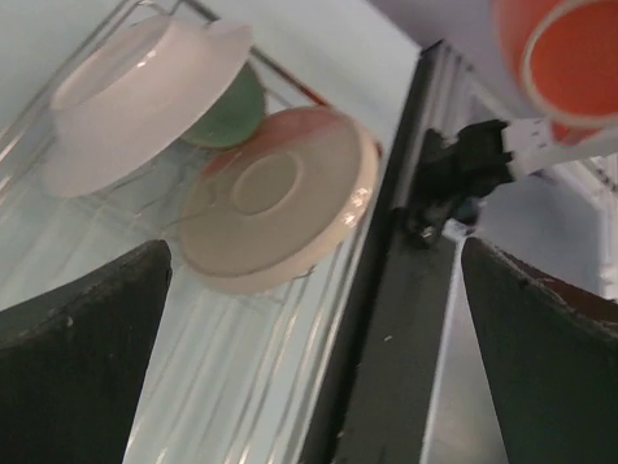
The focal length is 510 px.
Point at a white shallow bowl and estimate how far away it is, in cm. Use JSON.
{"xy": [140, 103], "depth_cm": 36.0}
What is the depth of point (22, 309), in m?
0.092
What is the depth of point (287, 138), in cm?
48.9
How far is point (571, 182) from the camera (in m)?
1.043
